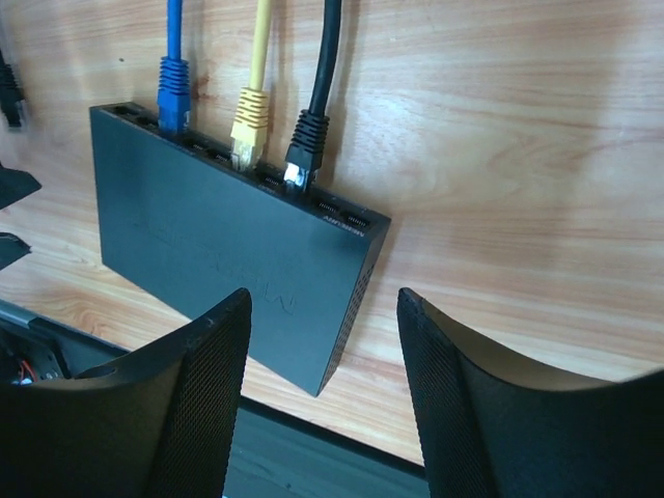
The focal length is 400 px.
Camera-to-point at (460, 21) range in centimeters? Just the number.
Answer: 13.2
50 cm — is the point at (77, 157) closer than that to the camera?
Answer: yes
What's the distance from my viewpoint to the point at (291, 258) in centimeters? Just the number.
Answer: 17.6
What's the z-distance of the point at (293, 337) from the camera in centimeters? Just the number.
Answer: 19.6
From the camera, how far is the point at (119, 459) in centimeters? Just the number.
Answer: 6.1
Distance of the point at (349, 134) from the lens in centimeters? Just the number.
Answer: 16.7
